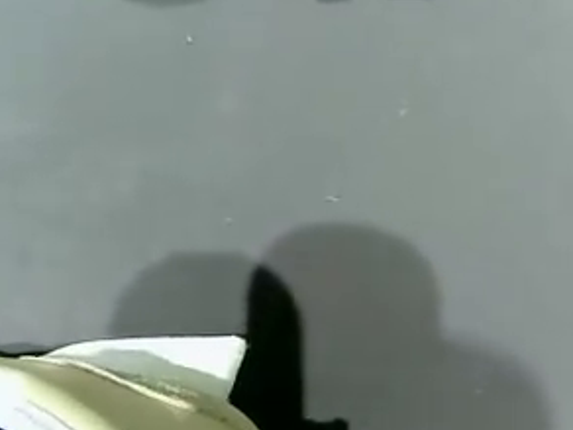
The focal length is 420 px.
<question>At what distance from the camera does point (x=481, y=254) appear?
A) 94 mm
B) 58 mm
C) 153 mm</question>
<answer>C</answer>
<question>the depth at point (x=124, y=277)?
A) 150 mm
B) 97 mm</question>
<answer>A</answer>
<question>Pick the nearer of point (x=391, y=374) and point (x=122, y=97).
A) point (x=391, y=374)
B) point (x=122, y=97)</question>
<answer>A</answer>
<question>Camera distance of point (x=364, y=275)?
A) 150 mm
B) 32 mm
C) 69 mm
D) 15 mm</question>
<answer>A</answer>
<question>Less than 90 mm between the lens and point (x=118, y=283)?
A) Yes
B) No</question>
<answer>B</answer>
